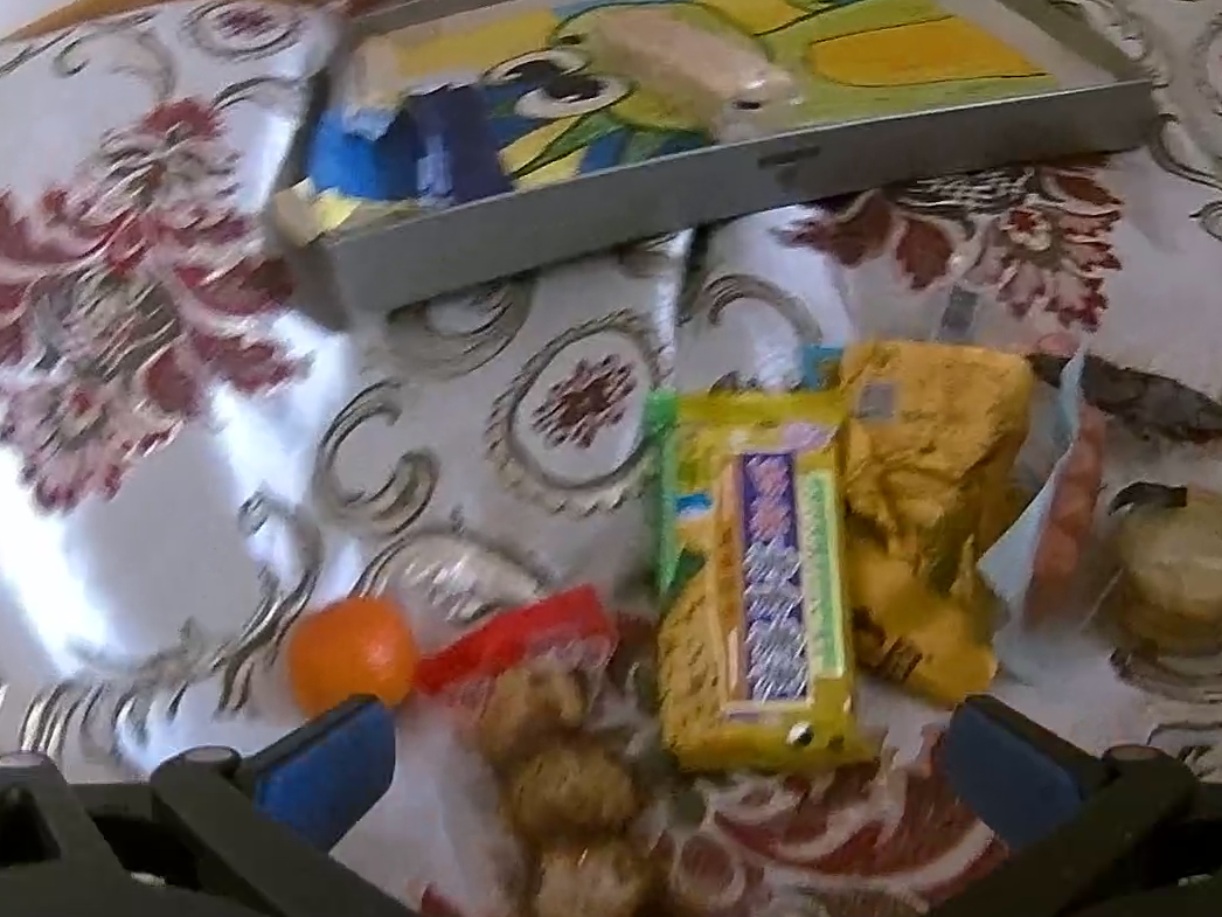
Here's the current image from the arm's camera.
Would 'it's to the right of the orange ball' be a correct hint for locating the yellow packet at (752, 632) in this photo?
Yes
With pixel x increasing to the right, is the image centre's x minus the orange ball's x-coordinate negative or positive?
Positive
